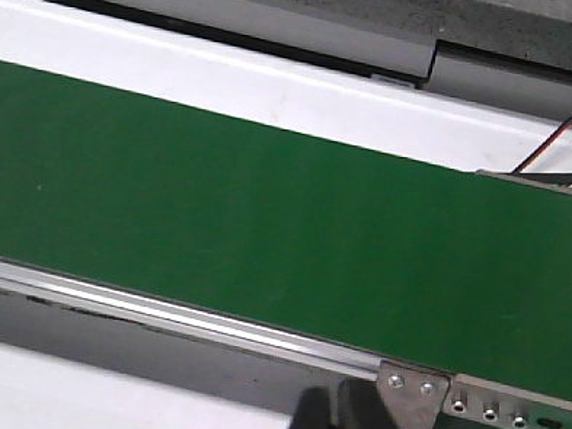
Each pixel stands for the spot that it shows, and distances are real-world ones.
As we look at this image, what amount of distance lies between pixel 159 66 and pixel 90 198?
0.778 feet

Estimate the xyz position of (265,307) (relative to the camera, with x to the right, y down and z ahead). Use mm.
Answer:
(-10, 45, 344)

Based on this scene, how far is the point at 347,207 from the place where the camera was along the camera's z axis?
0.397 metres

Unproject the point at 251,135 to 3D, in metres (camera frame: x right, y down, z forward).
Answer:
(-0.021, -0.047, 0.434)

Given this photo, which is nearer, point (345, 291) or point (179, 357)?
point (345, 291)

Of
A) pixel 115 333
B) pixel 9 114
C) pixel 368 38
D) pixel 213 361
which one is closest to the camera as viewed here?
pixel 213 361

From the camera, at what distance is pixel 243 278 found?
35.5cm

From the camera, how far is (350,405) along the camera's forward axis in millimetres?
102

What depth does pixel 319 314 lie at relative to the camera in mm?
343

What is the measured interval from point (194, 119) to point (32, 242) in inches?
4.98

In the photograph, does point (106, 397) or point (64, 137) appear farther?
point (64, 137)

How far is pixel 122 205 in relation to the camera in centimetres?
38.4

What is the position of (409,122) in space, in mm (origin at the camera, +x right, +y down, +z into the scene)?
(99, -73, 569)

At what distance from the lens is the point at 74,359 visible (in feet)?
1.297

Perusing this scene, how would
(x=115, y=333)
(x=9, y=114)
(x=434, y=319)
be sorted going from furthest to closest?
(x=9, y=114) → (x=115, y=333) → (x=434, y=319)

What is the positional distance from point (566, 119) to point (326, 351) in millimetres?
341

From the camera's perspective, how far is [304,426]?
3.74 inches

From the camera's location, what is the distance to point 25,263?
1.152ft

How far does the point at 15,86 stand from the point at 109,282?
0.167m

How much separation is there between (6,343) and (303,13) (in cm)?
34.3

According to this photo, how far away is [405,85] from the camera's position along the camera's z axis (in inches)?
23.97

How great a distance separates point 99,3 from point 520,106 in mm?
367
